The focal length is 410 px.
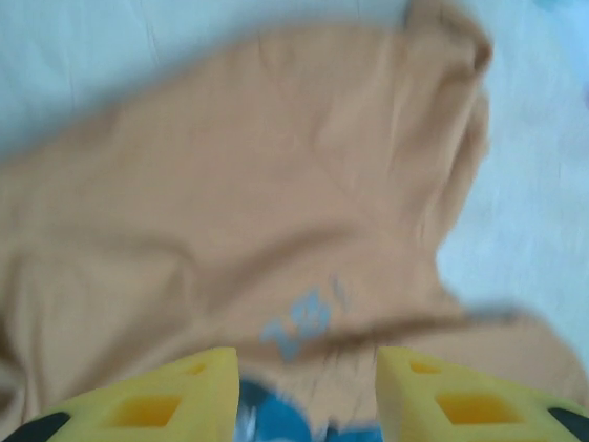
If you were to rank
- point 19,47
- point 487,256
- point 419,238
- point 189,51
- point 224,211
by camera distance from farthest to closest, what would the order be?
1. point 487,256
2. point 419,238
3. point 224,211
4. point 189,51
5. point 19,47

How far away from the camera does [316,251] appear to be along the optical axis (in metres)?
0.247

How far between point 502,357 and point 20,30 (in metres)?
0.395

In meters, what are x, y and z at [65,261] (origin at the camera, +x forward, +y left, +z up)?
(0.191, 0.105, -0.019)

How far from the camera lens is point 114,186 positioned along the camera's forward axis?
192 millimetres

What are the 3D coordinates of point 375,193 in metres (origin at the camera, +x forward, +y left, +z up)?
(0.255, -0.050, 0.017)

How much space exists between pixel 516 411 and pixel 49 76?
0.196 meters

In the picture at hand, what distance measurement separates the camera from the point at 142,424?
0.240 feet

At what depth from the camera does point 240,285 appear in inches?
9.08

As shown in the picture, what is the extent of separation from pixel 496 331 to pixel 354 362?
0.141 meters

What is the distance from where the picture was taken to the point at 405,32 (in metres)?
0.238

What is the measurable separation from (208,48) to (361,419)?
260 mm

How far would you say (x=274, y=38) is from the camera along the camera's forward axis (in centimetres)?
20.7

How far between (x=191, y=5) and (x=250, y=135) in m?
0.066

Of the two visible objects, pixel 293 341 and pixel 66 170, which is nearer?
pixel 66 170

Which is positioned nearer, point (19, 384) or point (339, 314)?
point (19, 384)

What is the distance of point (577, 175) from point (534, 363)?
0.574 ft

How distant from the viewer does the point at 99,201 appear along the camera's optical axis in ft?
0.625

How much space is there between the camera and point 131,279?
0.205 m

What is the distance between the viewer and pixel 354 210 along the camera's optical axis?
0.824 ft

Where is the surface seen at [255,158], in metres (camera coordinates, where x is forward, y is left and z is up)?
(0.217, 0.020, 0.033)

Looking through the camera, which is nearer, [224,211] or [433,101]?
[224,211]

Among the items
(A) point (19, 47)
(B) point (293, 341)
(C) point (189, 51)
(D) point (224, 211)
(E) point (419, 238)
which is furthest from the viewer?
(E) point (419, 238)
